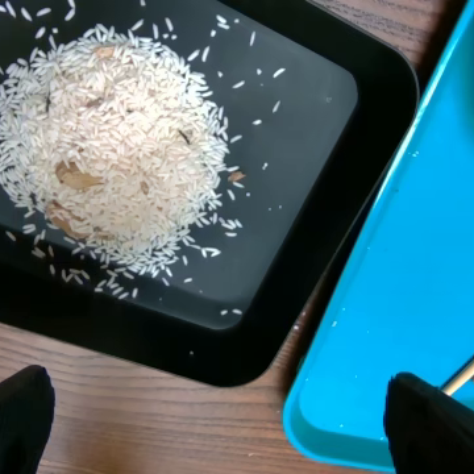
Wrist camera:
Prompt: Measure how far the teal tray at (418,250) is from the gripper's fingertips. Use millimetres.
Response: I'd put it at 203 mm.

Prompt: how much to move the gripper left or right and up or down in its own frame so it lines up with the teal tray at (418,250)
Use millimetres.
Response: The gripper should go 119 mm right and 48 mm down.

